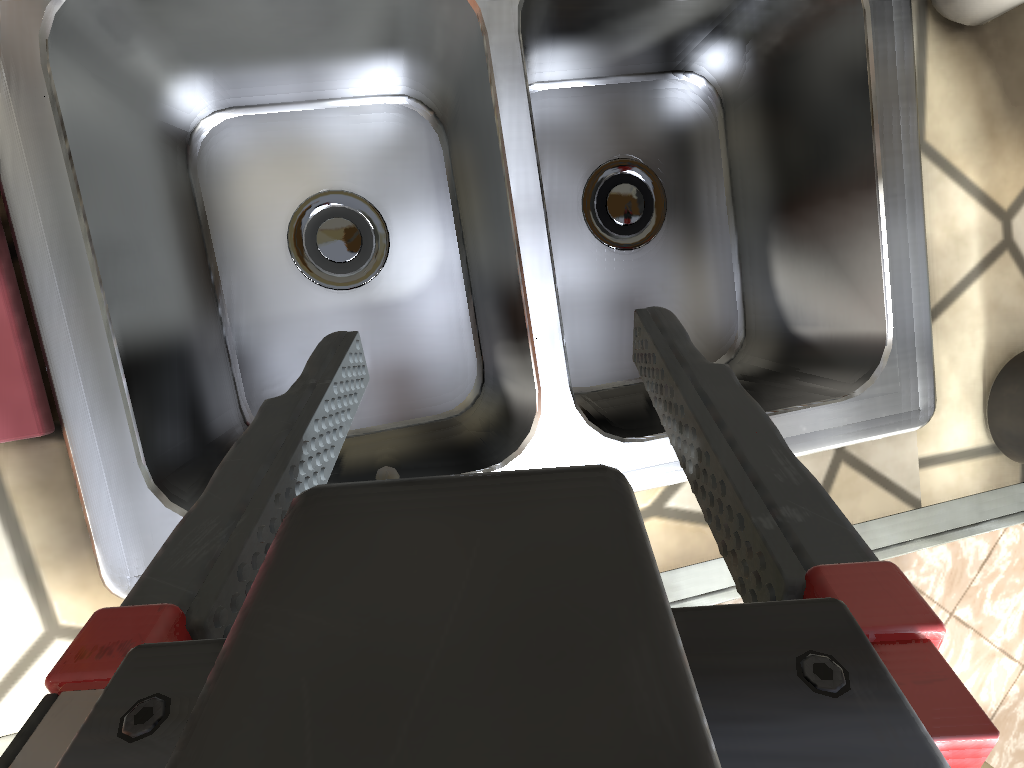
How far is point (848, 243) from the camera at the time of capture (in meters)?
0.458

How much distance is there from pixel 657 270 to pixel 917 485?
297 millimetres

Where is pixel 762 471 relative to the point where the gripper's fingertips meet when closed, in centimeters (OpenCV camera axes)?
(4.7, 2.7, -7.3)

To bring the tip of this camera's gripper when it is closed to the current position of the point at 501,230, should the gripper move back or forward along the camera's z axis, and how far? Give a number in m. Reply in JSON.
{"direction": "forward", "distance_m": 0.233}

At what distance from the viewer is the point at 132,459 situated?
0.342 meters

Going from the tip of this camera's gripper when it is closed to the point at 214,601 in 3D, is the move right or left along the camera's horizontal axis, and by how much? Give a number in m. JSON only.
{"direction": "left", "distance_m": 0.039}

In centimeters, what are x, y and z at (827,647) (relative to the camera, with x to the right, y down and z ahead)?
(3.2, 2.7, 5.7)

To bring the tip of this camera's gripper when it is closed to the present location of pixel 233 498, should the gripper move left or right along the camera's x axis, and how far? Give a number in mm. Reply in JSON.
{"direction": "left", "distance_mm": 46}

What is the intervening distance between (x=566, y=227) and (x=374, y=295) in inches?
7.89

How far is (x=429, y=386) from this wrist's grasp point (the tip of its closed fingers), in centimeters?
38.3

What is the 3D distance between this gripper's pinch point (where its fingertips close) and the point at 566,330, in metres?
0.403

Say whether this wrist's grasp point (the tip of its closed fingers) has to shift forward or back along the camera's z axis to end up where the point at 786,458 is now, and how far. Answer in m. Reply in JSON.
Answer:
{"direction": "back", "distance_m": 0.070}

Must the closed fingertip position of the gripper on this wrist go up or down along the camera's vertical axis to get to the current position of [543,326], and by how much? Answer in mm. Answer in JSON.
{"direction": "up", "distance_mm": 28}

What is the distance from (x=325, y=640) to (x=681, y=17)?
1.829ft

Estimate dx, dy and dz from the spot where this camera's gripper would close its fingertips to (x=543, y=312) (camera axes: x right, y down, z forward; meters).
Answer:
(0.026, -0.037, 0.214)

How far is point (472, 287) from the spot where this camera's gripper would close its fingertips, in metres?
0.379

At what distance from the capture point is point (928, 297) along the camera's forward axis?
17.23 inches

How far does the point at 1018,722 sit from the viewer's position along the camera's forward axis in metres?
1.697

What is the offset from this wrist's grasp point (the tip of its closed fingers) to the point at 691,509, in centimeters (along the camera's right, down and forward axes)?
(14.0, 10.7, 25.1)

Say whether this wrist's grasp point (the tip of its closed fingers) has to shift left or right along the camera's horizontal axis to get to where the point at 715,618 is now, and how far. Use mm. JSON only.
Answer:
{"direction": "right", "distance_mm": 26}
